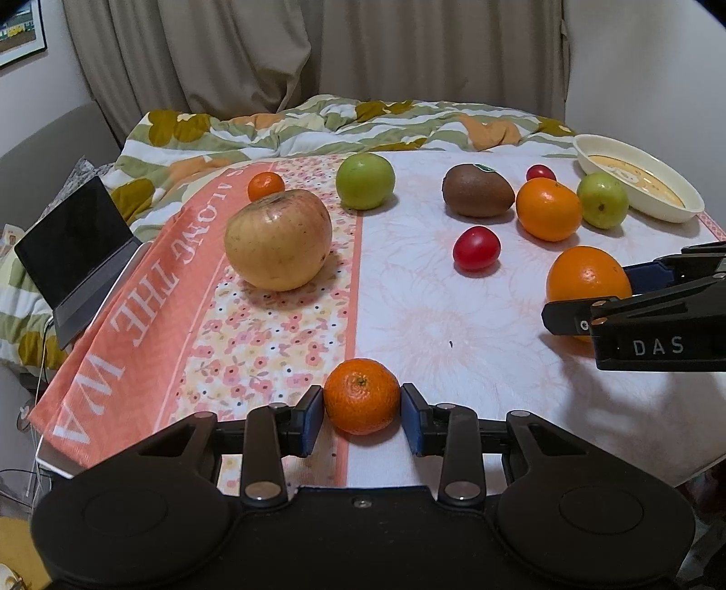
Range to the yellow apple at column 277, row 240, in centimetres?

Around 18.7 centimetres.

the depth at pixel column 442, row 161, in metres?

Approximately 0.351 metres.

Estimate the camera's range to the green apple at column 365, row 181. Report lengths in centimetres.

Roughly 26.5 centimetres from the viewpoint.

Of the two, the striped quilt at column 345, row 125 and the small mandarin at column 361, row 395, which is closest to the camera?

Looks like the small mandarin.

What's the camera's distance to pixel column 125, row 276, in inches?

Looks like 8.1 inches.

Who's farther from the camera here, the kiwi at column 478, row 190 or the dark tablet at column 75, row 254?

The dark tablet, it's more distant.

